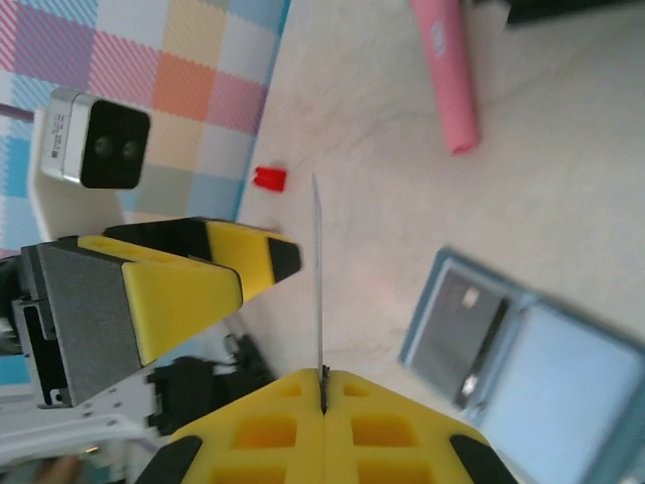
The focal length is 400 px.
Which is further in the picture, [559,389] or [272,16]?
[272,16]

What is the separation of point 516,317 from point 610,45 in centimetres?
16.7

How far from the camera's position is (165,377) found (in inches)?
18.10

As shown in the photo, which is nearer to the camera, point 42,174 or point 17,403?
point 42,174

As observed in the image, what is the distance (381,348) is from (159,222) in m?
0.228

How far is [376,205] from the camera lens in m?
0.388

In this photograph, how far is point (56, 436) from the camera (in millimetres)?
405

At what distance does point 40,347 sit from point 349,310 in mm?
295

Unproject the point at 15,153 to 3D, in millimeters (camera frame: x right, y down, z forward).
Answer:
(-430, -127, 558)

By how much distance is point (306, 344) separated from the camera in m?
0.470

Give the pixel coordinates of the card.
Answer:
[318, 283]

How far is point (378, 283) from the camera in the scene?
375mm

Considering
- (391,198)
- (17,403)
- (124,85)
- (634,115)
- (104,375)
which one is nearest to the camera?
(104,375)

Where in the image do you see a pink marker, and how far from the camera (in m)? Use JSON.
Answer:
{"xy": [448, 81], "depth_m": 0.291}

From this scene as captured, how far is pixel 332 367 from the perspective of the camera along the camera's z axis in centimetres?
42.1

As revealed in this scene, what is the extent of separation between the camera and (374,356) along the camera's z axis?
1.211 ft

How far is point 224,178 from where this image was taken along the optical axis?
0.728m

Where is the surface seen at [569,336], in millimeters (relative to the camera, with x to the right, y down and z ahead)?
(143, 53, 222)

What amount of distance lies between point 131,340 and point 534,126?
0.266 m
